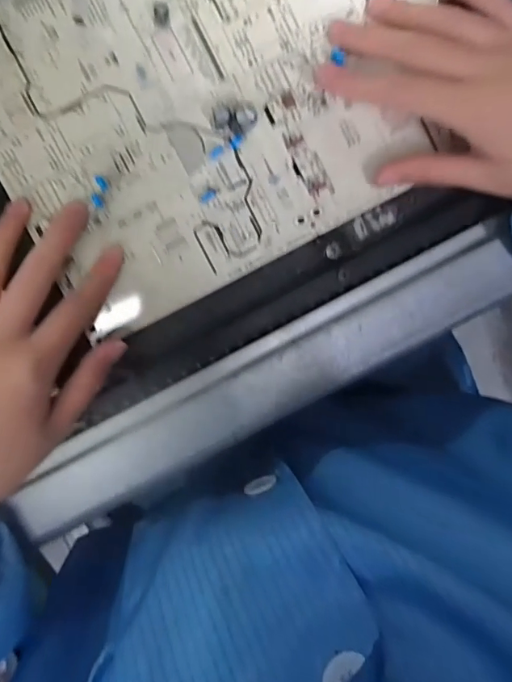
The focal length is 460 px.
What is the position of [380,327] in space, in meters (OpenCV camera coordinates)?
(0.067, -0.011, 0.268)

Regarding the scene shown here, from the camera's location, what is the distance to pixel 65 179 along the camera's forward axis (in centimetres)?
23.0

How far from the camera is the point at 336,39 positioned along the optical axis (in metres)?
0.236

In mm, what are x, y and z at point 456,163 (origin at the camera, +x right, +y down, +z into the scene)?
(103, -95, 242)

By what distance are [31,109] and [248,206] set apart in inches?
5.15

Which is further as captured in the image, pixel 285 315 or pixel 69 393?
pixel 285 315

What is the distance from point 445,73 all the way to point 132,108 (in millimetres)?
165

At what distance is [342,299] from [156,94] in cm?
15.5

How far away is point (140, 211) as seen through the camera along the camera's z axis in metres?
0.241

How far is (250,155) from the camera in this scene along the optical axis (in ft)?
0.801

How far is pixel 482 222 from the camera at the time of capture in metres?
0.270

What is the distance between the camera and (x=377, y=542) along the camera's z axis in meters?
0.229

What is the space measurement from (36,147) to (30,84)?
0.111ft

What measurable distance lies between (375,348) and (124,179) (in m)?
0.169

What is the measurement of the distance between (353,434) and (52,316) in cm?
20.7

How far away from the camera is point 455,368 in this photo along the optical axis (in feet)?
1.517

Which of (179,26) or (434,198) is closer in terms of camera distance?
(179,26)

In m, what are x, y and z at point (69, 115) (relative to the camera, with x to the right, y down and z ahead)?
(-0.103, -0.125, 0.224)

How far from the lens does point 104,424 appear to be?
0.261 metres

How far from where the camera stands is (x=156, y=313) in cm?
25.4

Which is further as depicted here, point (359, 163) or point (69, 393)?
point (359, 163)
